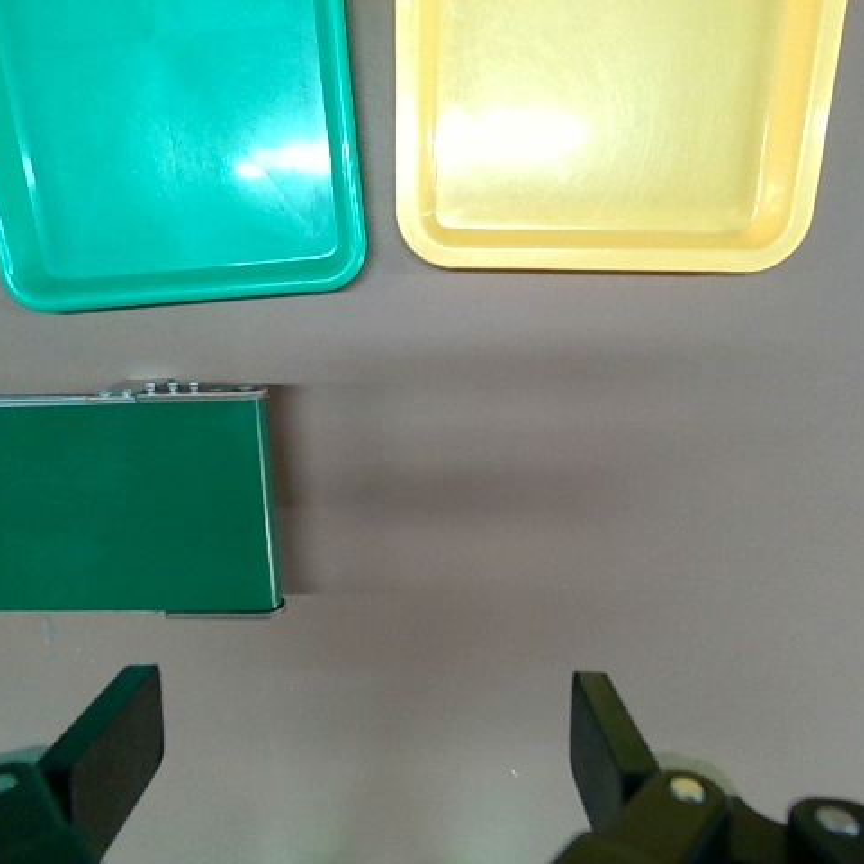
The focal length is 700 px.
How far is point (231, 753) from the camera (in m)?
0.599
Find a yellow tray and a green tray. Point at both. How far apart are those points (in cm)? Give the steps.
Yellow tray: at (580, 134), depth ≈ 45.4 cm
Green tray: at (164, 144), depth ≈ 46.8 cm
Offset across the image ≈ 27.8 cm
Depth offset = 46.8 - 45.4 = 1.4 cm
Total distance = √(offset across the image² + depth offset²) = √(27.8² + 1.4²) = 27.8 cm
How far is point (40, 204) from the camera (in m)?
0.482
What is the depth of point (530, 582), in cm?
54.4
